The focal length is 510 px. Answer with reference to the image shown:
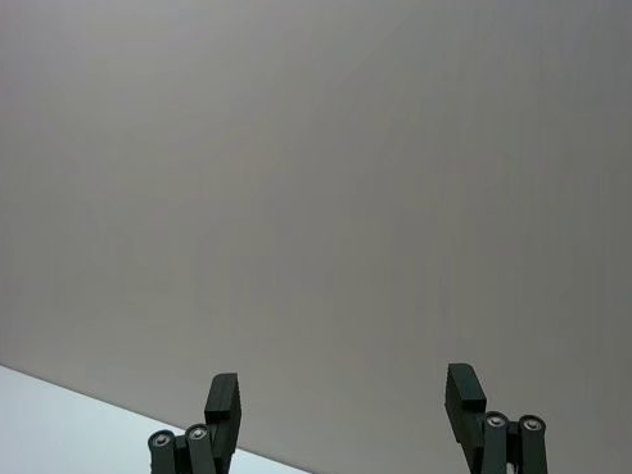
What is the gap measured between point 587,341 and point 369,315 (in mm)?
176

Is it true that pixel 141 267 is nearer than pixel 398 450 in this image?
No

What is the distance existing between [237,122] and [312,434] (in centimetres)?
32.0

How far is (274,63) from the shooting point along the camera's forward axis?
0.461m

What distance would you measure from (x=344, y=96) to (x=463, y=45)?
10.6cm

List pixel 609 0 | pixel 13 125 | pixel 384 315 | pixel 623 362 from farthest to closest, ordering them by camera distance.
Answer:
pixel 13 125
pixel 384 315
pixel 623 362
pixel 609 0

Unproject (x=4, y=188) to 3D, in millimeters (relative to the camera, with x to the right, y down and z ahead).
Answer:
(-457, -72, 749)

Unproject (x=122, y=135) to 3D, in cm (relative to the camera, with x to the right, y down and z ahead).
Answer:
(-22.0, -11.6, 58.0)

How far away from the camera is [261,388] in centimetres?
54.0

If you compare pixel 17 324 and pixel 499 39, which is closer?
pixel 499 39

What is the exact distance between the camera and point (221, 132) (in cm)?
50.7

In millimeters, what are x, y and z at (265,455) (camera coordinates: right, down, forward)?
(-55, 237, 550)

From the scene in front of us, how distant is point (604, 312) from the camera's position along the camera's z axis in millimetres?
342

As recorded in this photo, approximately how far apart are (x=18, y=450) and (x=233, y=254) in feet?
1.057

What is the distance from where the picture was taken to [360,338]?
18.14 inches

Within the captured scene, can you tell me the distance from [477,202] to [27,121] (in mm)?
598

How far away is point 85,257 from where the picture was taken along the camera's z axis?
663mm

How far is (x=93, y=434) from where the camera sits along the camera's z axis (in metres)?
0.591

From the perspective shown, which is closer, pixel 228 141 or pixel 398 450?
pixel 398 450

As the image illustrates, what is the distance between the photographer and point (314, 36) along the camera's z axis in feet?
1.430

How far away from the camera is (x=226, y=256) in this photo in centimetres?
53.4

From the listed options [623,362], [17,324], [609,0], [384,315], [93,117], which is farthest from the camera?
[17,324]

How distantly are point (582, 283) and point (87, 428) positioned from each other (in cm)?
55.6
